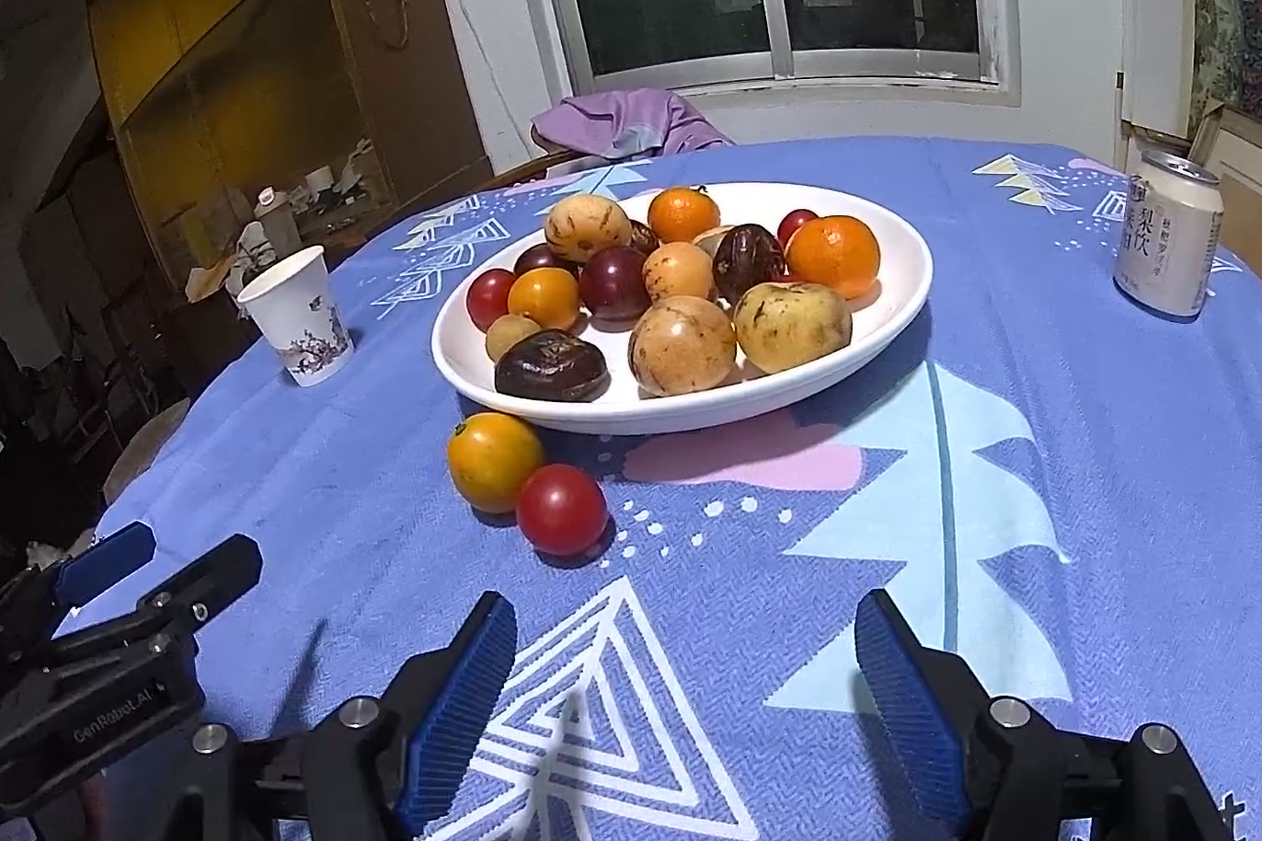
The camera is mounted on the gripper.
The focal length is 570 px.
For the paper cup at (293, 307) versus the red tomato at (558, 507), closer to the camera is the red tomato.
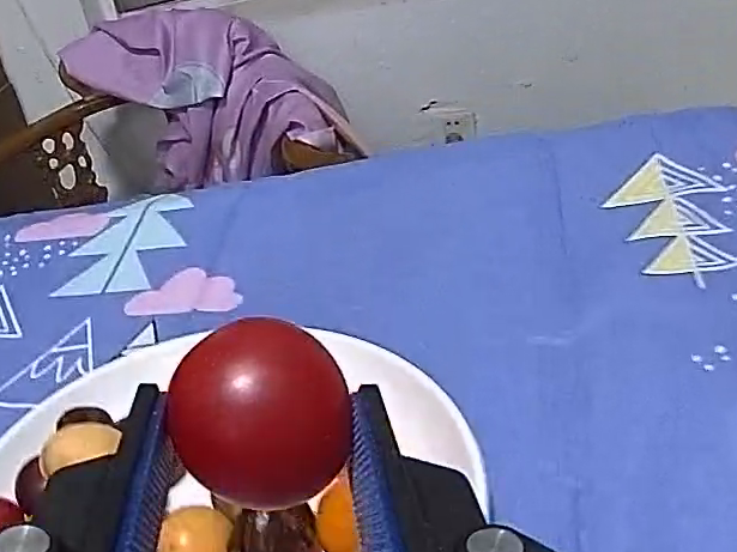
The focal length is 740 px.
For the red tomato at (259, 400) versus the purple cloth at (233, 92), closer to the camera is the red tomato.
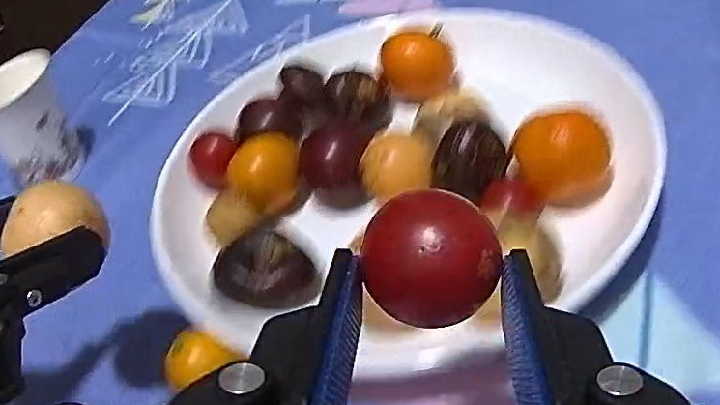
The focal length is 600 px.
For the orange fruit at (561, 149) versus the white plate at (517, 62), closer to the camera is the orange fruit.
